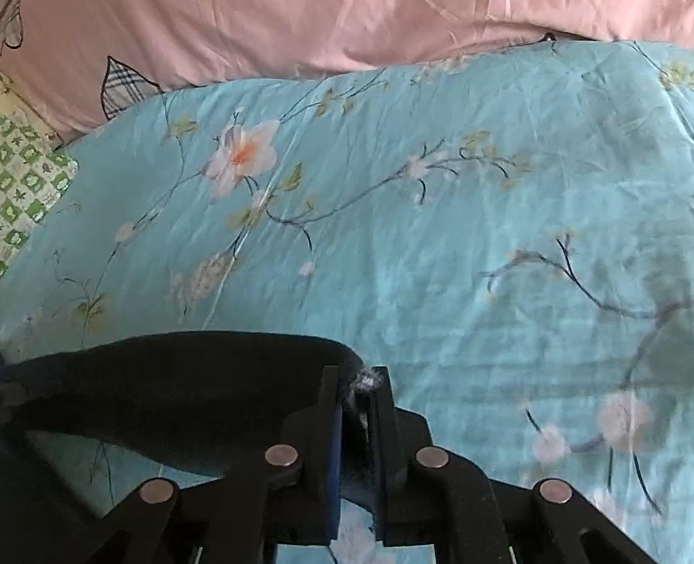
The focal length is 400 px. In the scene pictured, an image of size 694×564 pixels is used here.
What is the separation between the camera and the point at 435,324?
0.703 feet

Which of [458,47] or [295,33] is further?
[295,33]

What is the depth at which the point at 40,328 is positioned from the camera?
1.274ft

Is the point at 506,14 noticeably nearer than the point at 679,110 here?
No

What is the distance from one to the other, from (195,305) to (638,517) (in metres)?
0.326

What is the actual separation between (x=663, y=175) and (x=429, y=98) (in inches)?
8.61

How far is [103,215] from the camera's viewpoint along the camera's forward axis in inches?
18.53

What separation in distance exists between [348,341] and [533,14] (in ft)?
1.162

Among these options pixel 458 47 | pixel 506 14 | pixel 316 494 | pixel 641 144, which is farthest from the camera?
pixel 458 47

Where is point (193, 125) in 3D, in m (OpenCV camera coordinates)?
(-0.204, -0.206, 0.475)

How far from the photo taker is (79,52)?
1.527 ft

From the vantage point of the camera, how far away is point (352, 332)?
23.2cm

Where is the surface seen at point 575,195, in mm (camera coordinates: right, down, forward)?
(147, -55, 223)

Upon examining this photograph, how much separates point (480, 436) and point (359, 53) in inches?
16.31

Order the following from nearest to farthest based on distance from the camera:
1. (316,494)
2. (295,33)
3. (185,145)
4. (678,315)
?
1. (316,494)
2. (678,315)
3. (295,33)
4. (185,145)

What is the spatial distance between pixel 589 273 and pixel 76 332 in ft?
1.491

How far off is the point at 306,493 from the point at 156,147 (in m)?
0.543

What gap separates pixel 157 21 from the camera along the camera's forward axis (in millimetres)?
408

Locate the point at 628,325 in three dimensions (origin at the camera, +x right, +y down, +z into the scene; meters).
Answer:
(0.143, 0.023, 0.167)

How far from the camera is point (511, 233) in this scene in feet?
0.747

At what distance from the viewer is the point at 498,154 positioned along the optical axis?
0.885 feet

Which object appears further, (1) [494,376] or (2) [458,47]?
(2) [458,47]

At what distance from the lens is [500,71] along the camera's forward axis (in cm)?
32.3
